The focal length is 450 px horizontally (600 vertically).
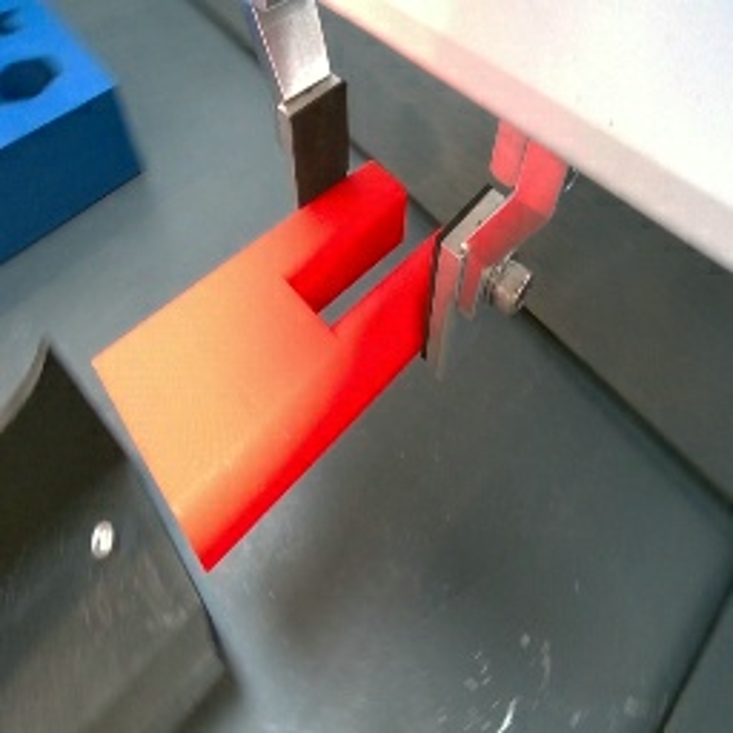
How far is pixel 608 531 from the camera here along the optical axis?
0.687 feet

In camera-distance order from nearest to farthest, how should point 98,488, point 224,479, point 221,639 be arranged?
point 224,479 < point 221,639 < point 98,488

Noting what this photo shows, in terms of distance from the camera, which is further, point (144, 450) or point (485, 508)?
point (485, 508)

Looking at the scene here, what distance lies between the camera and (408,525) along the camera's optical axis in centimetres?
21.1

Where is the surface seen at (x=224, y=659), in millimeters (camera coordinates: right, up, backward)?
(-56, -93, -187)

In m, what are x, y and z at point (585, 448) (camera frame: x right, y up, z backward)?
(0.117, -0.031, -0.228)

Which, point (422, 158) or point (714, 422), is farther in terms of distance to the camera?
point (422, 158)

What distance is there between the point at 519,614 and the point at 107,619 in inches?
6.96

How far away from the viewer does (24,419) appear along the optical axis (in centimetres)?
16.9

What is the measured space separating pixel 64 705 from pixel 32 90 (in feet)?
0.991

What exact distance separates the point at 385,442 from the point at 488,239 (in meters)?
0.132

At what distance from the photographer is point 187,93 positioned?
1.205ft

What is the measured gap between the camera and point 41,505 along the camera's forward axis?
19.5cm

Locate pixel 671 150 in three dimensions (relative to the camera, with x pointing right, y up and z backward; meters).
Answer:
(0.040, 0.021, -0.056)

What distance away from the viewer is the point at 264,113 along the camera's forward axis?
1.164 ft

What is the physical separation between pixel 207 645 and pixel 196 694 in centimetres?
1.2

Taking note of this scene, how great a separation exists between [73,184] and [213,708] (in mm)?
261

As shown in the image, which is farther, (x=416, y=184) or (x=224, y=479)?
(x=416, y=184)

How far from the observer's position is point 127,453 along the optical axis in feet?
0.728

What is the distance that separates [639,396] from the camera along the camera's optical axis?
0.740ft

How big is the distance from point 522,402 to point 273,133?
238mm

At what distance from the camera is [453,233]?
0.365ft

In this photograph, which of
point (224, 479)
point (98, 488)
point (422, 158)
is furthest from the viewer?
point (422, 158)
